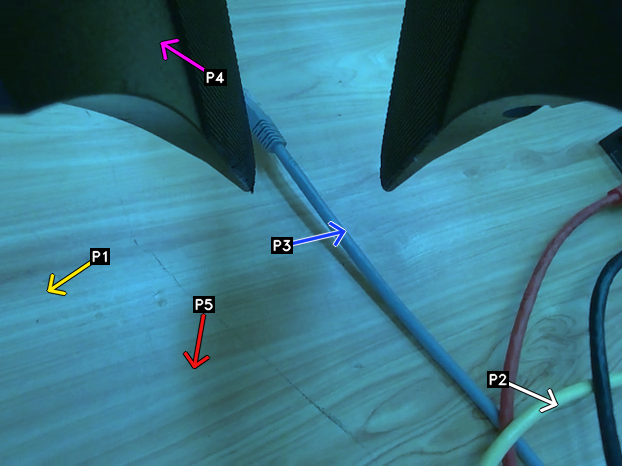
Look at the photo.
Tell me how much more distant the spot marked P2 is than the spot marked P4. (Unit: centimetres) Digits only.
10.4
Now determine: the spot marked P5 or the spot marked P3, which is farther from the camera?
spot marked P3
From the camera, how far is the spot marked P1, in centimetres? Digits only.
15.2
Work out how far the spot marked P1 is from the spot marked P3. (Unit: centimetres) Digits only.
12.9
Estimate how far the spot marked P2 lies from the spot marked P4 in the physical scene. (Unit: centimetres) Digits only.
19.7
